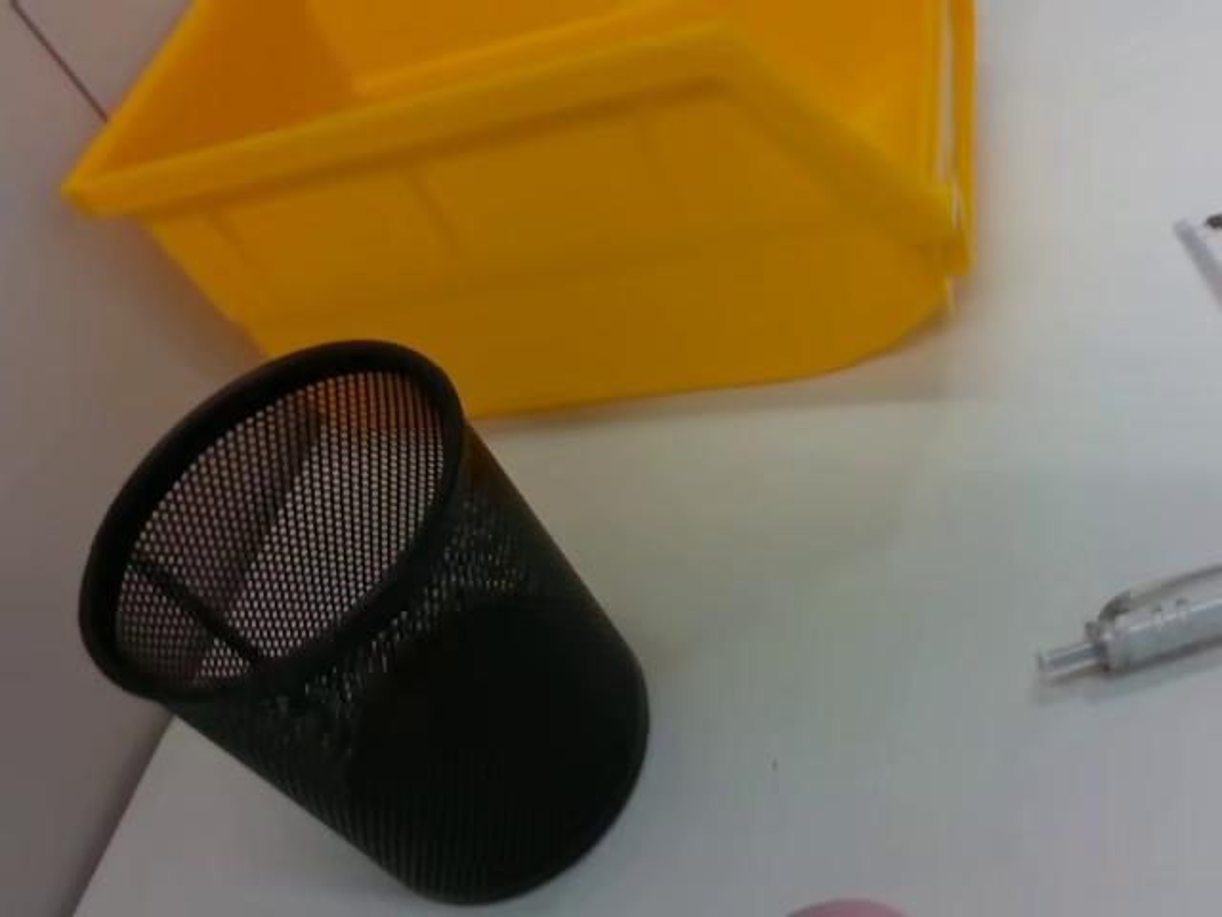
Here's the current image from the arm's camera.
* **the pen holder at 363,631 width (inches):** 3.0
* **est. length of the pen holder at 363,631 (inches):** 5.1
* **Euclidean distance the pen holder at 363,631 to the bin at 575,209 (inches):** 5.2
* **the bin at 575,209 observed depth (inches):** 11.3
